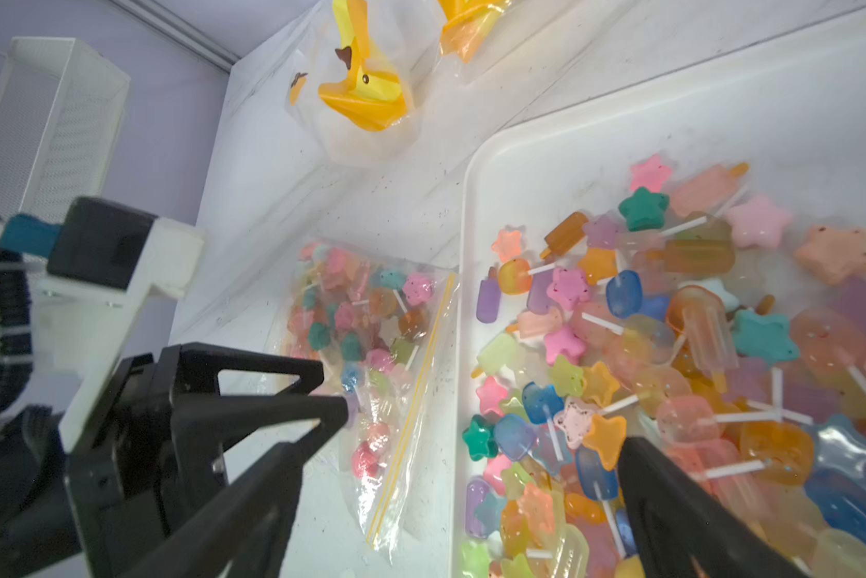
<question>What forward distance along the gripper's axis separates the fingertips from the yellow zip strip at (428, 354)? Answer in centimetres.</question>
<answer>Ignoring sideways offset, the yellow zip strip at (428, 354) is ahead of the fingertips along the gripper's axis by 13.9 cm.</answer>
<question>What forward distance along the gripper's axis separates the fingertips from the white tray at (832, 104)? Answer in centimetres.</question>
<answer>Ignoring sideways offset, the white tray at (832, 104) is ahead of the fingertips along the gripper's axis by 10.9 cm.</answer>
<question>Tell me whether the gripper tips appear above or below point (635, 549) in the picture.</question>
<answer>The gripper tips appear above point (635, 549) in the picture.</answer>
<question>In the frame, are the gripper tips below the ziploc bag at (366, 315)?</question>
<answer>Yes.</answer>
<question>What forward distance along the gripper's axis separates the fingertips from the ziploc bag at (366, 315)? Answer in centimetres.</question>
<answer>Ignoring sideways offset, the ziploc bag at (366, 315) is ahead of the fingertips along the gripper's axis by 17.6 cm.</answer>
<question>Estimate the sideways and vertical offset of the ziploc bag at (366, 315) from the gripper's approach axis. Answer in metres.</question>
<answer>The in-plane displacement from the gripper axis to the ziploc bag at (366, 315) amounts to 0.074 m left and 0.080 m down.</answer>
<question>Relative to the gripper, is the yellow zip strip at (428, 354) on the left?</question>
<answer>yes</answer>
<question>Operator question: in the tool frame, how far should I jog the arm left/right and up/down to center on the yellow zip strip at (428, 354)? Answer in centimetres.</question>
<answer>The sideways and vertical offset from the gripper's axis to the yellow zip strip at (428, 354) is 2.0 cm left and 8.6 cm down.</answer>
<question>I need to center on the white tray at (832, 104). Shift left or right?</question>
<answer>To center on the white tray at (832, 104), the arm must translate right.</answer>
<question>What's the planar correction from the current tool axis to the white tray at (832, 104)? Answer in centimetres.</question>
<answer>The sideways and vertical offset from the gripper's axis to the white tray at (832, 104) is 17.0 cm right and 7.6 cm up.</answer>
